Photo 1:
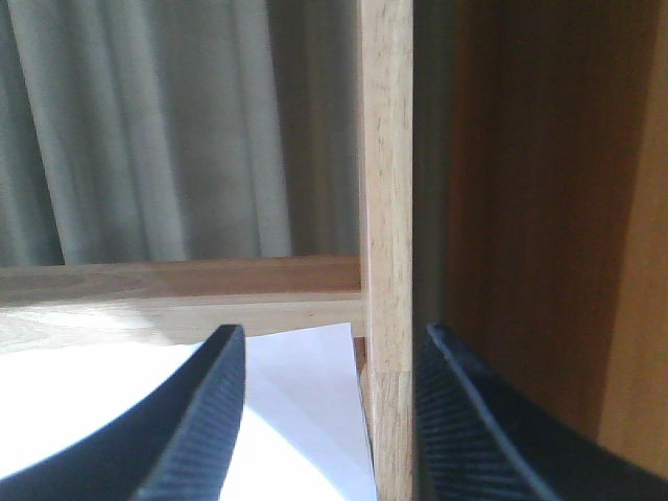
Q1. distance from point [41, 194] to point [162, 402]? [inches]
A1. 24.6 inches.

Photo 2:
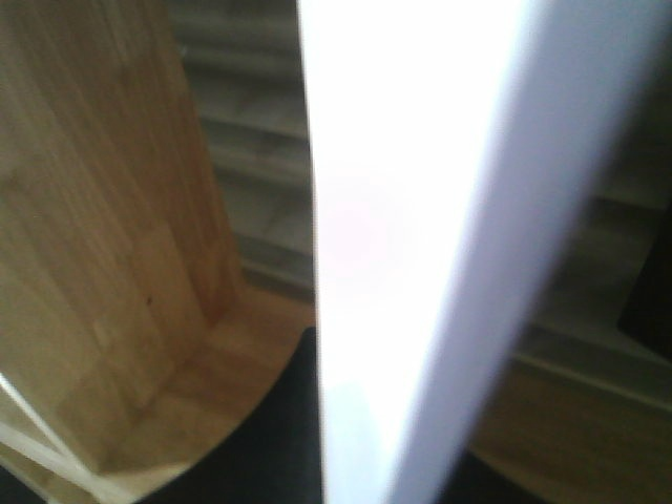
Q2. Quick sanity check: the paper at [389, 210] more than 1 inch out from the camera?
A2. Yep.

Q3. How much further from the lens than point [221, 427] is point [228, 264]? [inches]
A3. 5.6 inches.

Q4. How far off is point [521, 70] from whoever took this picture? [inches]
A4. 1.3 inches.

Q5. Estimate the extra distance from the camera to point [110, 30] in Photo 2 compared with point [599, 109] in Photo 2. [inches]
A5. 16.7 inches.

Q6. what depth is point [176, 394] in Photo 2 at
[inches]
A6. 25.3 inches.

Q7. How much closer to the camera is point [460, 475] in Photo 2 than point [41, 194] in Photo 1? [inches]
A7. 21.7 inches.

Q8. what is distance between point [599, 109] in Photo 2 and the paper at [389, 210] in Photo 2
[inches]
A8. 0.8 inches.

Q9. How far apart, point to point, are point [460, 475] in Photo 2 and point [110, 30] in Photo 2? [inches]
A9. 19.8 inches.

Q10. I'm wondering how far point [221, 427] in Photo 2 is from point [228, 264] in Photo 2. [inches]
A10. 9.1 inches.

